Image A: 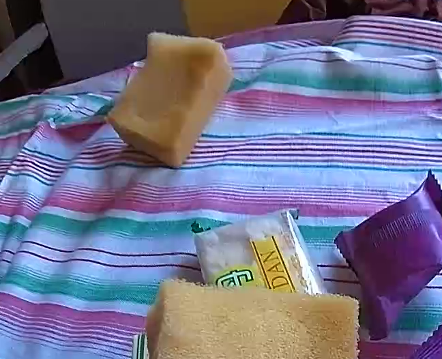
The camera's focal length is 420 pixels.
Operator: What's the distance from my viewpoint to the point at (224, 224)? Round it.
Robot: approximately 23 centimeters
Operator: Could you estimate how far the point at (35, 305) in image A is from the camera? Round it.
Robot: approximately 22 centimeters
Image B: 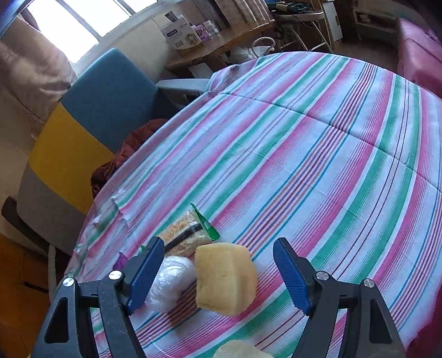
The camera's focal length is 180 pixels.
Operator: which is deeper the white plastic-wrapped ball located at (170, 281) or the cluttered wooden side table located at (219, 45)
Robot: the cluttered wooden side table
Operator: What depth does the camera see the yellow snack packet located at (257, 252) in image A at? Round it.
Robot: approximately 18 centimeters
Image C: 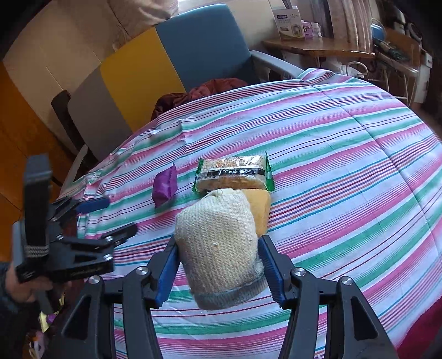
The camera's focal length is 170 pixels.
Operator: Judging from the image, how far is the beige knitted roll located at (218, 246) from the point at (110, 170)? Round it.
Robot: approximately 41 centimeters
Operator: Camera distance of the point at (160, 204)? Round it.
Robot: approximately 26 centimeters
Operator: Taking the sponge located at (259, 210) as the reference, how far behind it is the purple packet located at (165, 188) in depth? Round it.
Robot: approximately 7 centimeters
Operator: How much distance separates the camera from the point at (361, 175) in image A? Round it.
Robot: approximately 23 centimeters
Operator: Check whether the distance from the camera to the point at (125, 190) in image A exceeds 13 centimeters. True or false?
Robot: true
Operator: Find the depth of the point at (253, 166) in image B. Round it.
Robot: approximately 23 centimeters
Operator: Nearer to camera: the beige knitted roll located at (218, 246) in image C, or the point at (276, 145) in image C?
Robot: the beige knitted roll located at (218, 246) in image C
